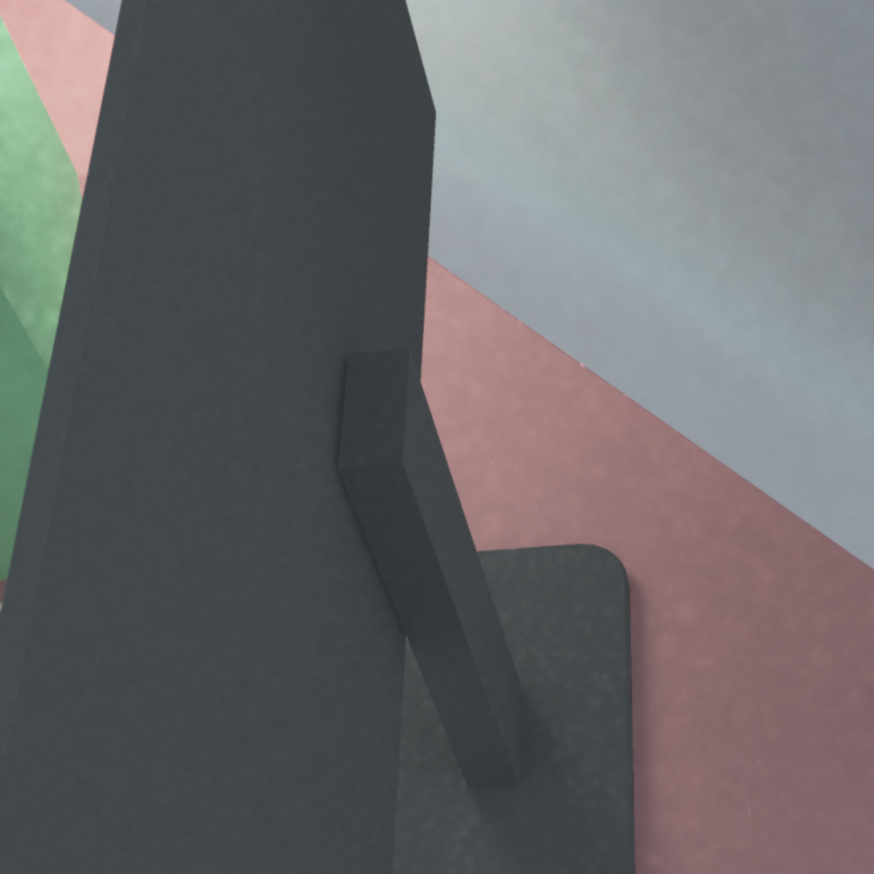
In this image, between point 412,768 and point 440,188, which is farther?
point 440,188

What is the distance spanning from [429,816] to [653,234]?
0.371 metres

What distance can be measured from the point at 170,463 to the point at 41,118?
27.85 inches

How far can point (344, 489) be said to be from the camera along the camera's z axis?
76.8 cm

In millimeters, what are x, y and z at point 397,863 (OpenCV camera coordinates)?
(-19, 203, 949)

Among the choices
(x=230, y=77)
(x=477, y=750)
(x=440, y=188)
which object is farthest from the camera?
(x=440, y=188)

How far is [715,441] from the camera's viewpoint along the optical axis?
1266 millimetres

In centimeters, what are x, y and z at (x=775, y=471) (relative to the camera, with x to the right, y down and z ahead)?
(20.8, 2.1, 122.6)

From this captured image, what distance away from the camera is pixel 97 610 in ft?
1.619

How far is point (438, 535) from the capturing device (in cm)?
80.7

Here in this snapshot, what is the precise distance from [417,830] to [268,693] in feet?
1.111

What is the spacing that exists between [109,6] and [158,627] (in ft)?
3.803

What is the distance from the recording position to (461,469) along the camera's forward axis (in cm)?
109.1

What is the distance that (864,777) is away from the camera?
0.939 m

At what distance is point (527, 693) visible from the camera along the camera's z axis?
99.0 cm

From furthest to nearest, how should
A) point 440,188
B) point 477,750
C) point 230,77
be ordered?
point 440,188 > point 477,750 > point 230,77

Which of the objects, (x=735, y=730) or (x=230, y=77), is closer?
(x=230, y=77)

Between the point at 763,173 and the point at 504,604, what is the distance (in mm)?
255

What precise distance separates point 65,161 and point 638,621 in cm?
49.4

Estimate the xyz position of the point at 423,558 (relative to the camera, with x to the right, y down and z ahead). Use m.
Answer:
(-0.005, 0.049, 0.801)

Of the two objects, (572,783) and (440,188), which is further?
(440,188)

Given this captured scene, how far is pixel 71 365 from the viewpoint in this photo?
0.494m

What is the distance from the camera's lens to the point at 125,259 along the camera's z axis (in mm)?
536
